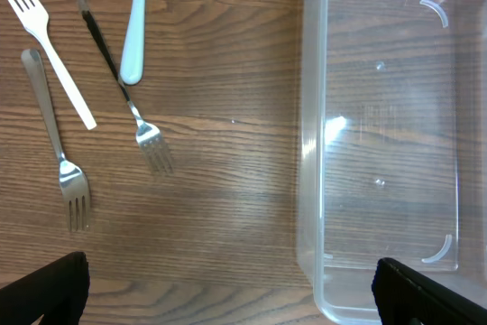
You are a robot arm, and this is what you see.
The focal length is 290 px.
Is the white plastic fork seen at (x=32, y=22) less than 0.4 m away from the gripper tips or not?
Yes
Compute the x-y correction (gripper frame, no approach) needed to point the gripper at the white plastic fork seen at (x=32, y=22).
Left 0.203 m; up 0.072 m
